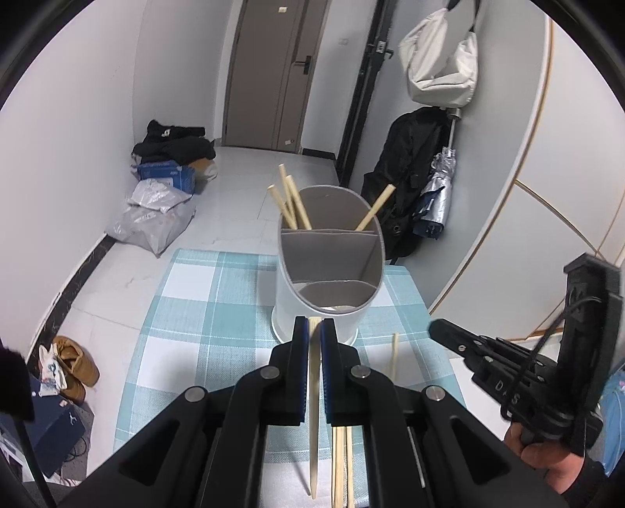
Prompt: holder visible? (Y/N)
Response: Y

